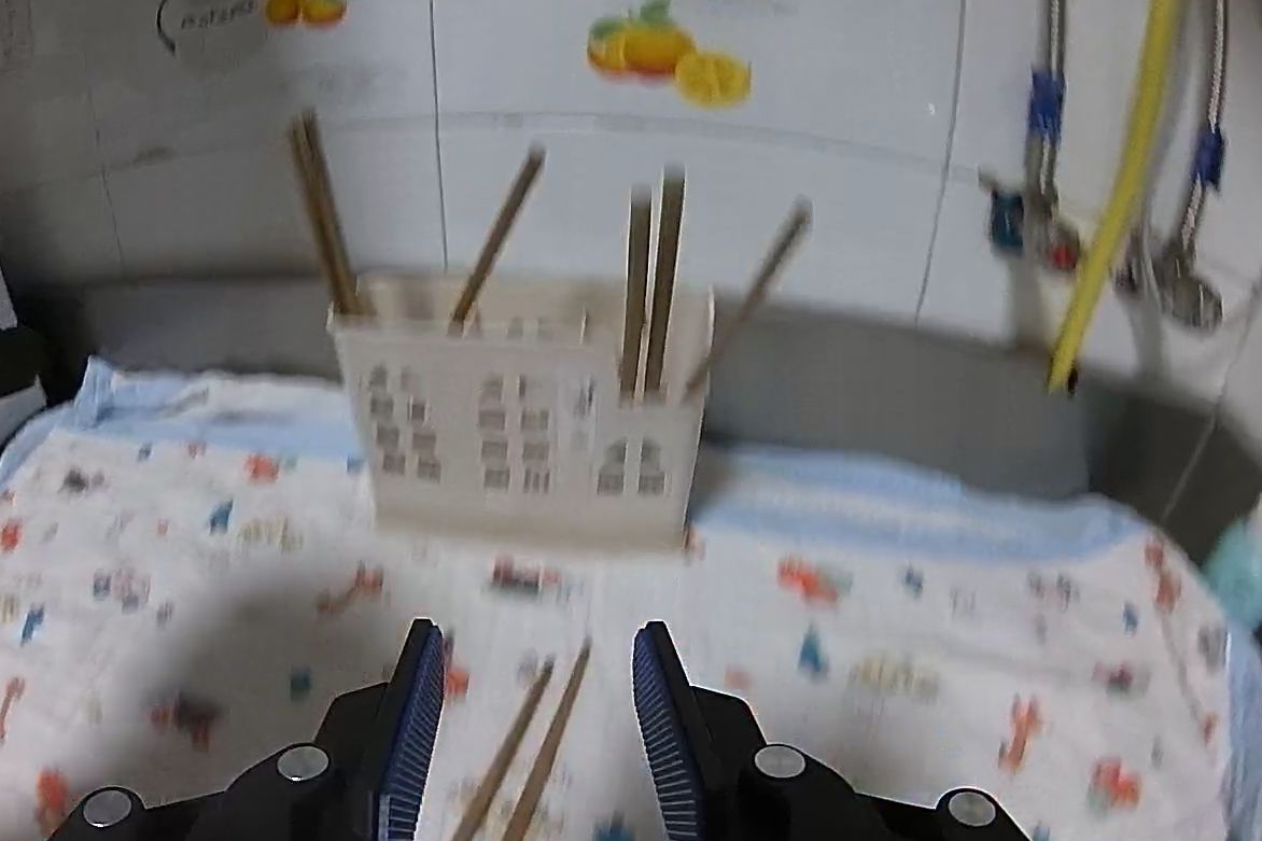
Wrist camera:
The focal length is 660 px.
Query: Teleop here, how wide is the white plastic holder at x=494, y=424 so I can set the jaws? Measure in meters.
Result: roughly 0.188 meters
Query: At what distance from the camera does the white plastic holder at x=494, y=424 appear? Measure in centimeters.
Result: It's 34.1 centimeters away.
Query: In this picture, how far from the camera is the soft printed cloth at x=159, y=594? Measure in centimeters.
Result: Looks like 36.2 centimeters.
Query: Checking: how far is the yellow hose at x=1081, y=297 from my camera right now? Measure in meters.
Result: Maybe 0.327 meters.
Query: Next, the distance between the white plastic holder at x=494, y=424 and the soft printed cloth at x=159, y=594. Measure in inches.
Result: About 9.3 inches, straight-line.
